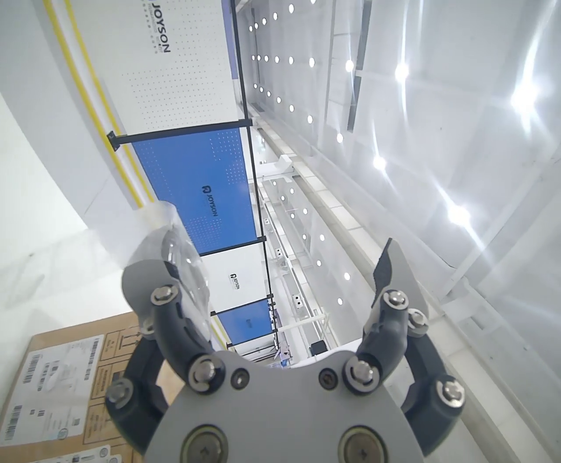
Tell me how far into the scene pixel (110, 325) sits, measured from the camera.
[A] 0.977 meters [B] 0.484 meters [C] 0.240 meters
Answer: C
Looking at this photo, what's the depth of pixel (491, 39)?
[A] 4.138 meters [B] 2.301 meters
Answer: B
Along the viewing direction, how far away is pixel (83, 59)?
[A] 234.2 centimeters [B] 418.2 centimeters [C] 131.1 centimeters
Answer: C
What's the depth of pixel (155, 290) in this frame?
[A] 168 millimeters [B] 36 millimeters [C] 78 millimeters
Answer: C
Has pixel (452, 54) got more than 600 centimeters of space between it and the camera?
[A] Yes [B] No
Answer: B
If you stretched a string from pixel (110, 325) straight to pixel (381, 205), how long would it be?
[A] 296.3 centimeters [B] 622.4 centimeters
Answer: B
